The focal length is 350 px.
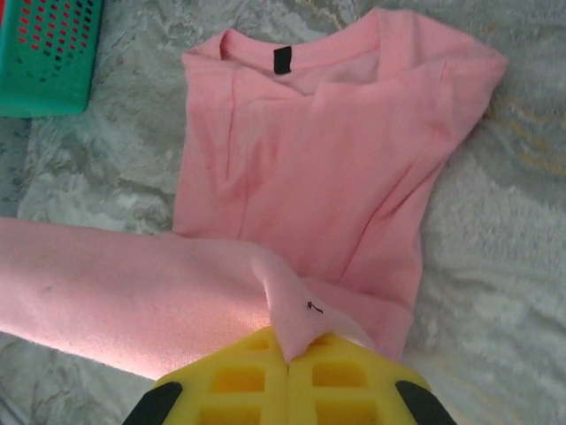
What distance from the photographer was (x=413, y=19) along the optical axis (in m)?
0.216

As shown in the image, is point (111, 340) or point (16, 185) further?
point (16, 185)

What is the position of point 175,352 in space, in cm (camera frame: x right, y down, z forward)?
(-3.8, 4.8, 11.9)

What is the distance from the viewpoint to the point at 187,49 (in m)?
0.349

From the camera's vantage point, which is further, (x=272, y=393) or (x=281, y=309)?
(x=281, y=309)

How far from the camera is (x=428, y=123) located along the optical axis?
0.199 meters

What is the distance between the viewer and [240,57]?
0.304 m

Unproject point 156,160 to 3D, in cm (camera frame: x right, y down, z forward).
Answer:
(-13.3, -5.5, 36.0)

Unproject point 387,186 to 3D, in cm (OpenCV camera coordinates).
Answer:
(6.4, -1.7, 21.5)

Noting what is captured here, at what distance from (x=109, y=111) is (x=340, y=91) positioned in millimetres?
318

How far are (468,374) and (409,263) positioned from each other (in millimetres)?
67

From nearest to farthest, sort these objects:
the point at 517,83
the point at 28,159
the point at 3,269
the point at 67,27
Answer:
the point at 3,269 < the point at 517,83 < the point at 67,27 < the point at 28,159

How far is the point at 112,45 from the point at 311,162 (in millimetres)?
345

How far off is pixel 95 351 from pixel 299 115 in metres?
0.200

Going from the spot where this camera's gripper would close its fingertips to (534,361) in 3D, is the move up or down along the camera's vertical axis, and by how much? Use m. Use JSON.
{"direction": "down", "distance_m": 0.040}

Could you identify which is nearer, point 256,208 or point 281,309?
point 281,309

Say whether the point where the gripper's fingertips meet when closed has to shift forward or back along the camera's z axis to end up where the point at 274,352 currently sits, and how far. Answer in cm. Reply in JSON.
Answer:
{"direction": "back", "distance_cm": 1.7}

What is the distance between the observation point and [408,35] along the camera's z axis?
0.216m

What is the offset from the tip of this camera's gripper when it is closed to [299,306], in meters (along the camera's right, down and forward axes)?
(0.003, -0.012, -0.005)

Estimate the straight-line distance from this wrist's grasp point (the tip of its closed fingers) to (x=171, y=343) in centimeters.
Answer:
5.0

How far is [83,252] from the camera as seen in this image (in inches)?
5.99

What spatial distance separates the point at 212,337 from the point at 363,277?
0.133 m

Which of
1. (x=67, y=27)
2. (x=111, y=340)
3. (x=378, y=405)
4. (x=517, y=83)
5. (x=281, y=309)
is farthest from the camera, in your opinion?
(x=67, y=27)

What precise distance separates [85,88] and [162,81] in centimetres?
14.9

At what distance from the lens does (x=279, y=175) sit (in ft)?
0.885

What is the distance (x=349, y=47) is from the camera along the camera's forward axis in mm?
247

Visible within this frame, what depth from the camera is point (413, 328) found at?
0.206 meters
